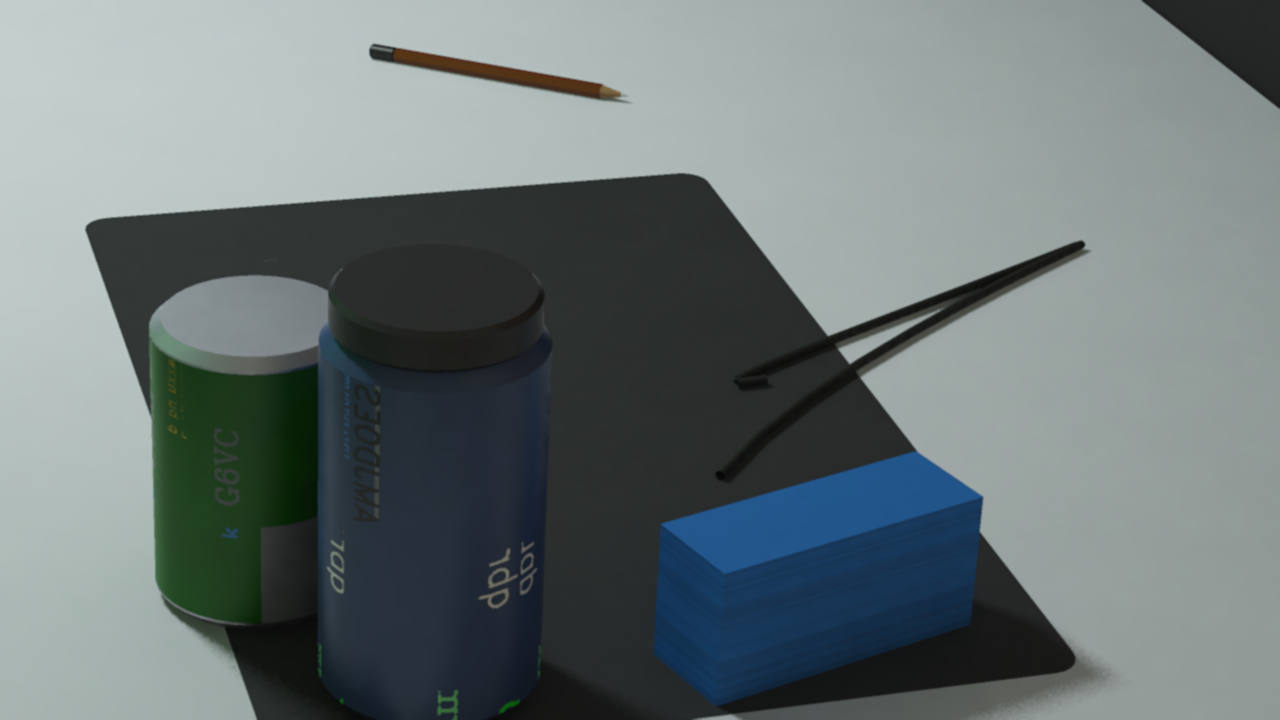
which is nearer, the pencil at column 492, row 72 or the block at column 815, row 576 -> the block
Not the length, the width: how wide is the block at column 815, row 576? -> approx. 0.067 m
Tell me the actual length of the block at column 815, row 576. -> approx. 0.123 m
